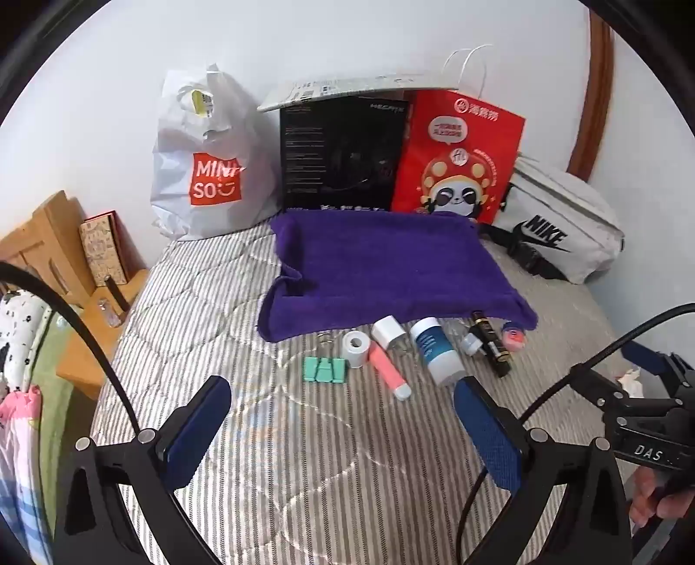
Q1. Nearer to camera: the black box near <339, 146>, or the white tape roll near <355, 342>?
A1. the white tape roll

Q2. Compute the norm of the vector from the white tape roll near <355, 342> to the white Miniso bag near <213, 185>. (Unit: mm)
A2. 308 mm

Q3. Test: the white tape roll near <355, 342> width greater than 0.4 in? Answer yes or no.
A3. yes

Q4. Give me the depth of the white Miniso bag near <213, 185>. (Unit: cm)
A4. 34.1 cm

